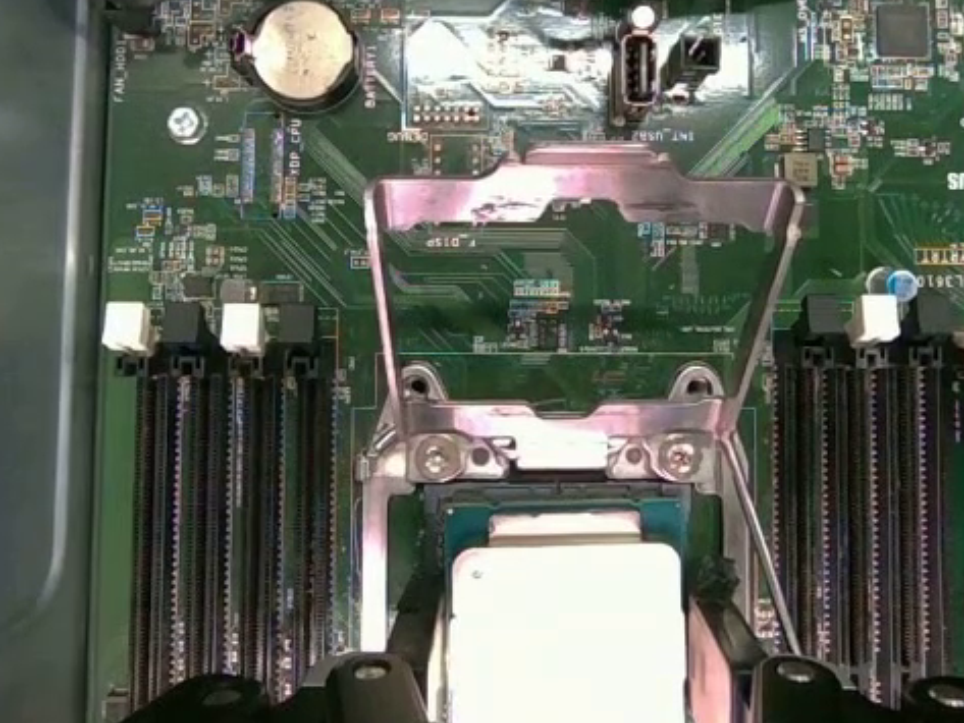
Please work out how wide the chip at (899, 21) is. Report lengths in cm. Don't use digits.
One centimetre.
